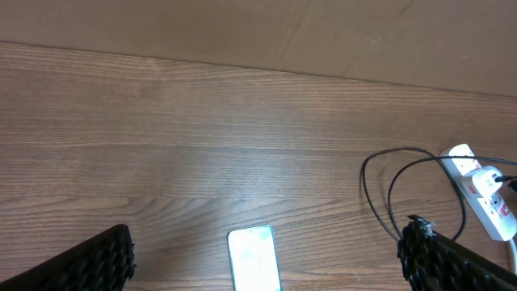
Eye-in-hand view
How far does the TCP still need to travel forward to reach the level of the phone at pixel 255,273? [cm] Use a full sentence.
Measured along the approach axis, the fingertips are short of the phone at pixel 255,273 by 21.8 cm.
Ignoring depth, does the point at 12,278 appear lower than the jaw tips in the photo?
Yes.
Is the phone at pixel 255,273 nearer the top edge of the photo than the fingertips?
No.
